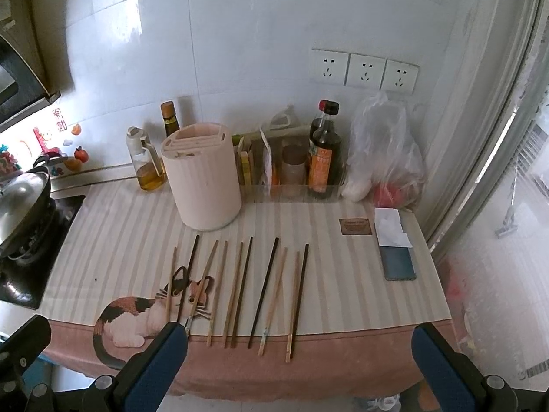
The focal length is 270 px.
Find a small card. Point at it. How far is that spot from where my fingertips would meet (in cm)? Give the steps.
Where the fingertips would meet: at (301, 319), depth ≈ 12.9 cm
Small card: at (358, 225), depth ≈ 63.0 cm
Forward = object depth - fingertip depth = 63.0 - 12.9 = 50.1 cm
Right of the fingertips ≈ 13.9 cm
Down from the fingertips ≈ -8.4 cm
Straight-line distance = √(forward² + right² + down²) = √(50.1² + 13.9² + (-8.4)²) = 52.7 cm
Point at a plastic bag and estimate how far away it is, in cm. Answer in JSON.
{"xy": [384, 159], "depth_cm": 56.7}
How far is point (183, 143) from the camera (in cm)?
47.2
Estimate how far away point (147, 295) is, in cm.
49.0
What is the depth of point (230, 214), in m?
0.598
